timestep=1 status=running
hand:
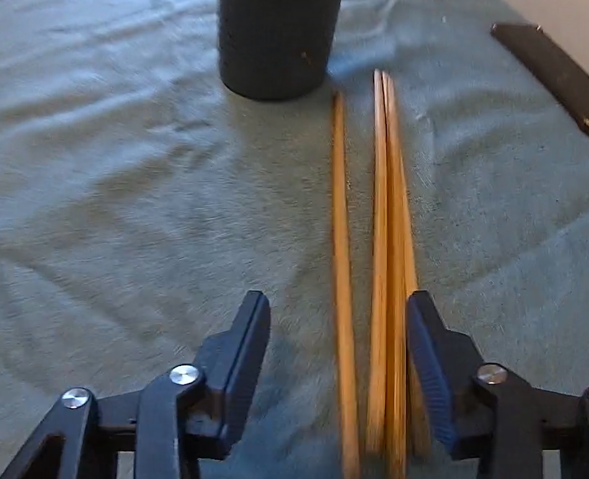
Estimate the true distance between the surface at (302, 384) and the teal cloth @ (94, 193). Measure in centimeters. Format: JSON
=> {"value_cm": 14}
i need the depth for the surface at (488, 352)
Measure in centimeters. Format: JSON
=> {"value_cm": 15}
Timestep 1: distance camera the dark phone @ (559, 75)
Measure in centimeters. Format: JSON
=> {"value_cm": 27}
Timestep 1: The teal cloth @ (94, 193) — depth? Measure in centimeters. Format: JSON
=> {"value_cm": 19}
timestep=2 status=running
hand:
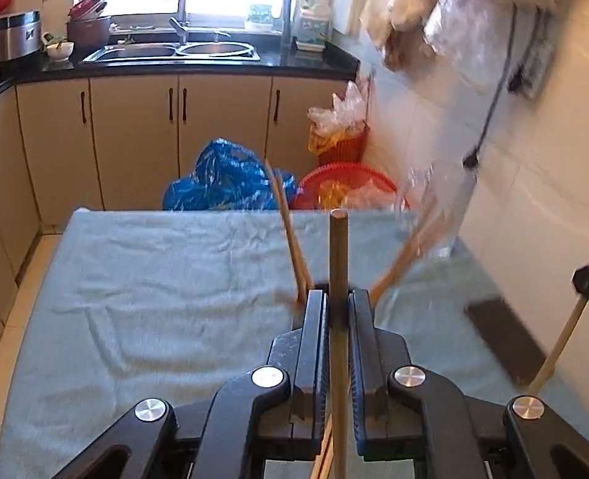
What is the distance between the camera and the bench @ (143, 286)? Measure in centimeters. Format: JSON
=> {"value_cm": 49}
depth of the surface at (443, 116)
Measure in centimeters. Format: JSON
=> {"value_cm": 88}
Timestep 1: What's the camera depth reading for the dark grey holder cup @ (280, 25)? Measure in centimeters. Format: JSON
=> {"value_cm": 18}
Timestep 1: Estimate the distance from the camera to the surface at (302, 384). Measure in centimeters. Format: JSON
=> {"value_cm": 15}
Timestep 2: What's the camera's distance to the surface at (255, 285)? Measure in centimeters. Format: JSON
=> {"value_cm": 53}
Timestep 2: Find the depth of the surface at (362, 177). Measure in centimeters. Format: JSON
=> {"value_cm": 109}
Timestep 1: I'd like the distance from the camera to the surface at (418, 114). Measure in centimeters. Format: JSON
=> {"value_cm": 23}
